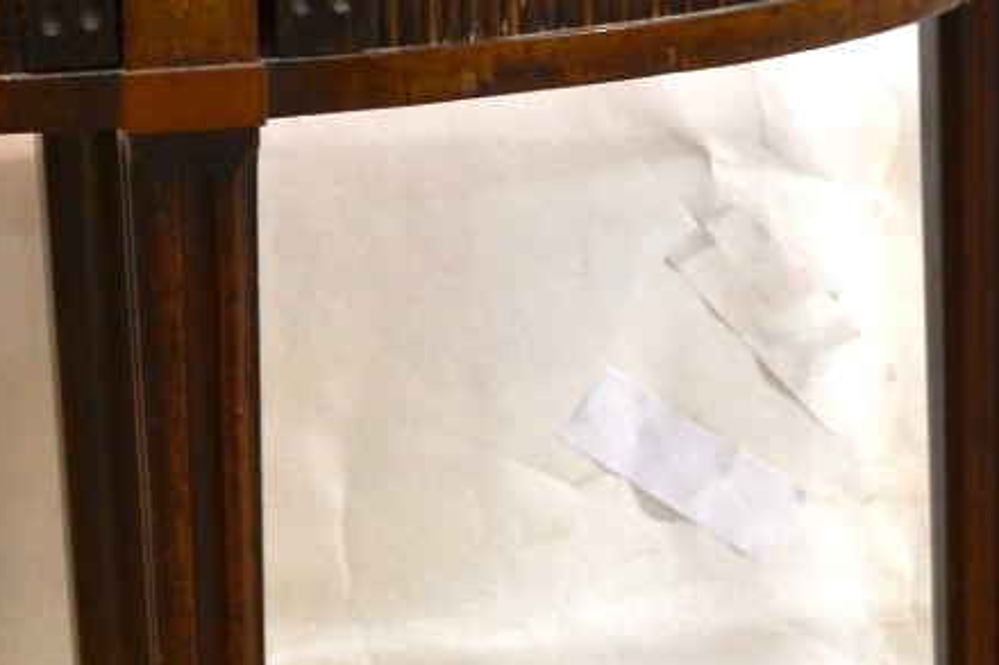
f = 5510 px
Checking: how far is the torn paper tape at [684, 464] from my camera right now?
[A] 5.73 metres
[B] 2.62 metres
[B] 2.62 metres
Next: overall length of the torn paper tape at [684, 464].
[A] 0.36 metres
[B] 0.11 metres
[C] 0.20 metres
[B] 0.11 metres
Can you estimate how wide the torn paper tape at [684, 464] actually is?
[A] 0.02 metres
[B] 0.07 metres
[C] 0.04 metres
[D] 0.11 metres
[C] 0.04 metres
